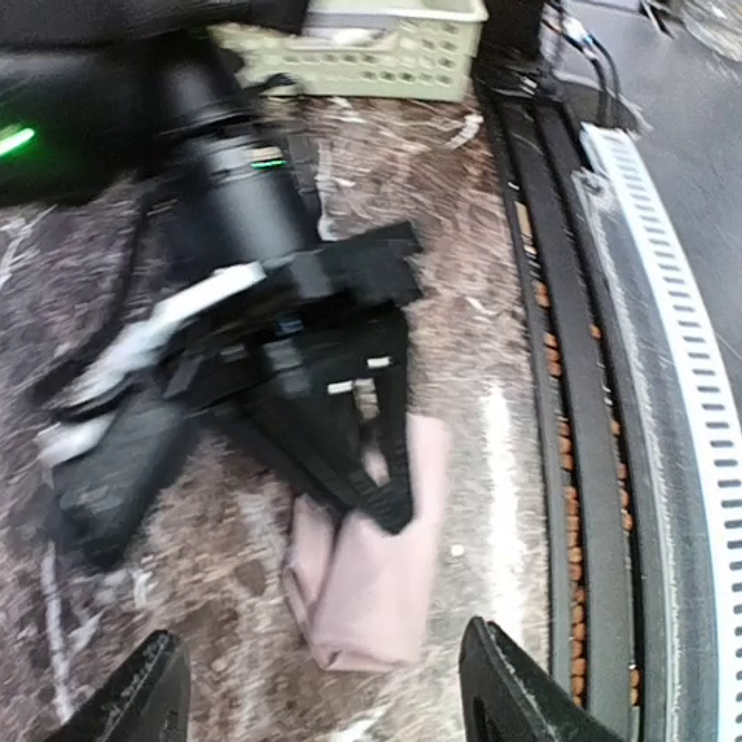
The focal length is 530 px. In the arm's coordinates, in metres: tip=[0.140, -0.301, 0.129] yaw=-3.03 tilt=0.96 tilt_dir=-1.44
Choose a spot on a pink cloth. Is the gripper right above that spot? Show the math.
Pink cloth: pixel (359, 583)
Where the gripper would land: (334, 656)
Gap right in the image ≈ 0.010 m
Gap up in the image ≈ 0.027 m
Image right, in the arm's axes = (cos(yaw), sin(yaw)) = (cos(-3.03), sin(-3.03)) = (-0.994, -0.111)
Image up, in the arm's axes = (-sin(yaw), cos(yaw)) = (0.111, -0.994)
Move = gap right * image right + gap up * image up = 0.010 * (-0.994, -0.111) + 0.027 * (0.111, -0.994) = (-0.007, -0.028) m
Goal = tip + move = (0.140, -0.301) + (-0.007, -0.028) = (0.133, -0.329) m
Distance to move = sqrt((-0.007)^2 + (-0.028)^2) = 0.029 m
Lined up (within 0.02 m)? 0.029 >= 0.02, so no
